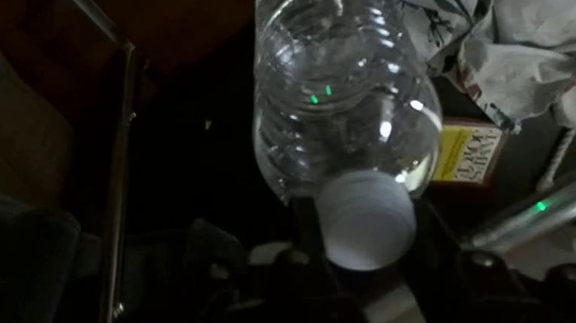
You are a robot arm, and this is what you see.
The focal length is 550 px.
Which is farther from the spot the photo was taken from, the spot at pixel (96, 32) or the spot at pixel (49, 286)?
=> The spot at pixel (96, 32).
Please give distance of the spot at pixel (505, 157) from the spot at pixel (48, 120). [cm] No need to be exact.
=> Approx. 82 cm.
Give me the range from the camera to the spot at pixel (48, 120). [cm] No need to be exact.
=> Approx. 105 cm.
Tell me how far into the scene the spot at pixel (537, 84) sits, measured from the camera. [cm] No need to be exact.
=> Approx. 73 cm.
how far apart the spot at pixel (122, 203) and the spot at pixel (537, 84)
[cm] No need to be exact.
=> Approx. 55 cm.
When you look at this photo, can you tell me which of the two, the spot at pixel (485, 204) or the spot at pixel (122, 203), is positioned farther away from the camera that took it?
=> The spot at pixel (485, 204).
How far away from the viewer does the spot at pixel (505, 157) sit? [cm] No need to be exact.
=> Approx. 82 cm.
